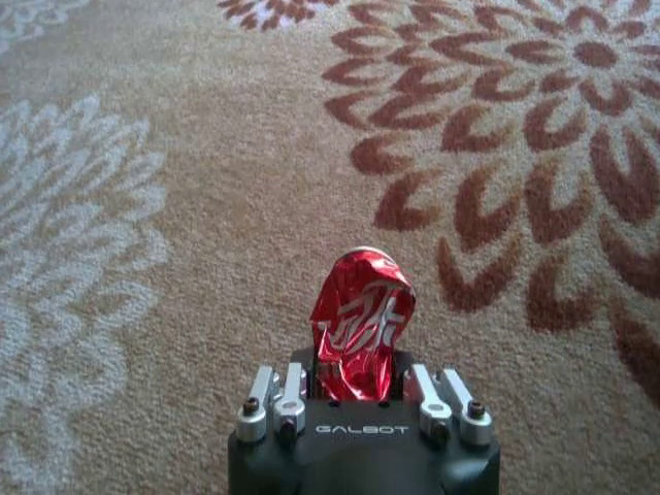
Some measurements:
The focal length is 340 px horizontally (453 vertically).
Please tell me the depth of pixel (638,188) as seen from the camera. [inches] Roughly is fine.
10
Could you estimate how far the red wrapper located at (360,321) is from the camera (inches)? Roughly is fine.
7
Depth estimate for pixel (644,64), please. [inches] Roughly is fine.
13
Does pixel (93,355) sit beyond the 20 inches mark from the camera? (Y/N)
N
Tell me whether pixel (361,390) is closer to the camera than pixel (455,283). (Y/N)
Y
